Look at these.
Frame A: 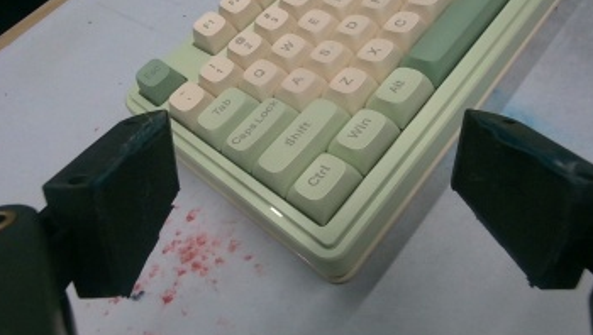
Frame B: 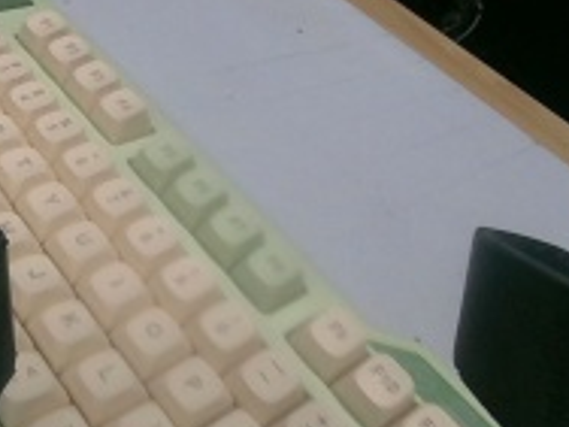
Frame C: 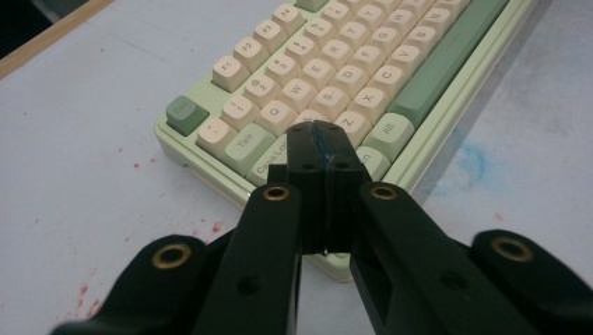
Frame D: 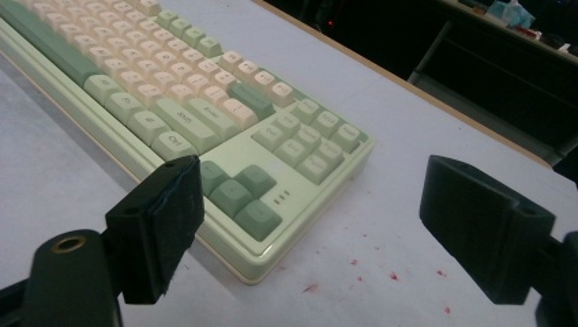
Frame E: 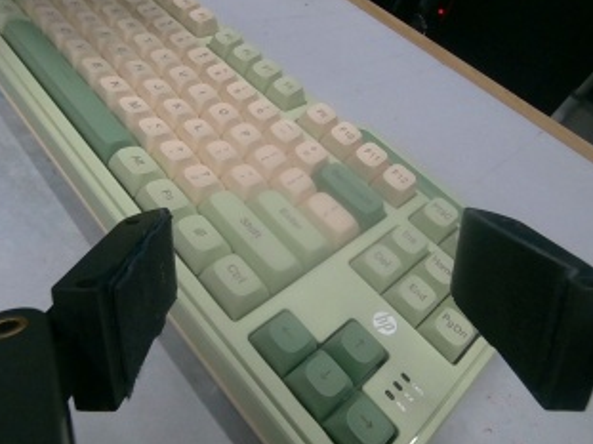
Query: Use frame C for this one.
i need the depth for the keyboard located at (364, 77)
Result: 169 mm
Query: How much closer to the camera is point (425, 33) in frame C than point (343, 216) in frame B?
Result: 127 mm
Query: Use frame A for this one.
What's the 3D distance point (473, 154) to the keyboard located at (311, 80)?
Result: 77 mm
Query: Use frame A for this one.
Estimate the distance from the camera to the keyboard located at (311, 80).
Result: 150 mm
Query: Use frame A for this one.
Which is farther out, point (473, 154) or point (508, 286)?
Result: Point (508, 286)
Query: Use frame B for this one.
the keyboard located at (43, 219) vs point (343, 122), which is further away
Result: Point (343, 122)
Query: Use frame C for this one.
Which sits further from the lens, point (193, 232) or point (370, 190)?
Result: Point (193, 232)
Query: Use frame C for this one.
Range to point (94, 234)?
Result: 183 mm
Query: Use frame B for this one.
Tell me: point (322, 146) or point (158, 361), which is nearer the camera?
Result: Point (158, 361)
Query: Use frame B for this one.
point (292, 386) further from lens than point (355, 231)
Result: No
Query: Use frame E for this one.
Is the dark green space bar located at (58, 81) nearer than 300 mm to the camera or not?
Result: Yes
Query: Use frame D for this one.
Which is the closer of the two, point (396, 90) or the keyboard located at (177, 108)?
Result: The keyboard located at (177, 108)
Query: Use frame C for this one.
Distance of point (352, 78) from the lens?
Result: 167 mm
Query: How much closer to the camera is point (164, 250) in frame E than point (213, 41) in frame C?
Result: 175 mm
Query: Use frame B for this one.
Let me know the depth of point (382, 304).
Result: 270 mm
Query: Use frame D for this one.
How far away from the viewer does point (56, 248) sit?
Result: 61 mm
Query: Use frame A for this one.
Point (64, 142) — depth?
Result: 230 mm
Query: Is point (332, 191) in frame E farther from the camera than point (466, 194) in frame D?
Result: Yes
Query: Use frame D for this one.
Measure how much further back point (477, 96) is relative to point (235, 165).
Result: 1301 mm
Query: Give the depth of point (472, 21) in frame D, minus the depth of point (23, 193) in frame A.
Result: 822 mm
